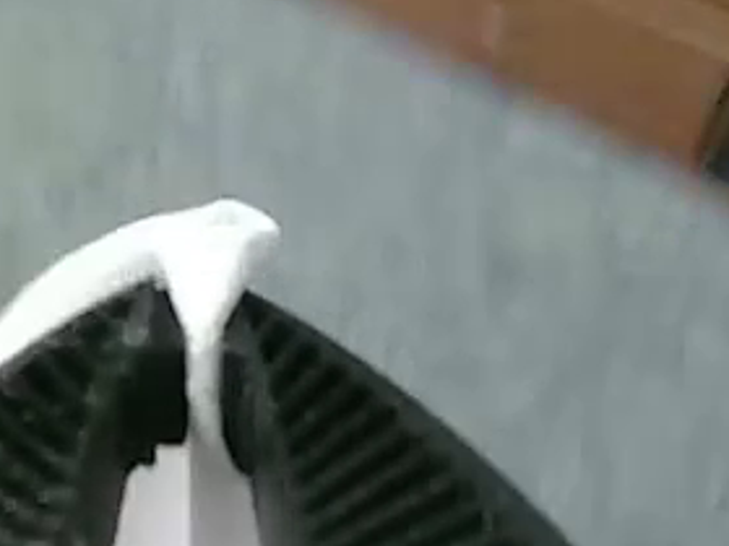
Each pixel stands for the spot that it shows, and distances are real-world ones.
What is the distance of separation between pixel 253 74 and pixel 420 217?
0.100 metres

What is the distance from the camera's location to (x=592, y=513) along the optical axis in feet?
1.298

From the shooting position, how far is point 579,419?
1.354 feet

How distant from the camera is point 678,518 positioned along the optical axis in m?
0.397

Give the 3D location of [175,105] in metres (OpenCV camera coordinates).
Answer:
(-0.078, -0.069, 0.482)

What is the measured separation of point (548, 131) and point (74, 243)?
19.3 cm

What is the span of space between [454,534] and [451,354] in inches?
12.77

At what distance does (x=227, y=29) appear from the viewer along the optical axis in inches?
19.90

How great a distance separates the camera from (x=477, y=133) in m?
0.477

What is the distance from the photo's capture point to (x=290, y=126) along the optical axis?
1.564 feet

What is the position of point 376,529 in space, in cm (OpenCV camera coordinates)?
(0.1, 2.1, 10.0)

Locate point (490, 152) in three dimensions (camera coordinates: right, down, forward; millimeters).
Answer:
(50, -48, 472)

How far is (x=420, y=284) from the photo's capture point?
43.8cm

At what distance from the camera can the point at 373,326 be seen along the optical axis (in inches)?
16.83

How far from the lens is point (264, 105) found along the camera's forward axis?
19.00 inches
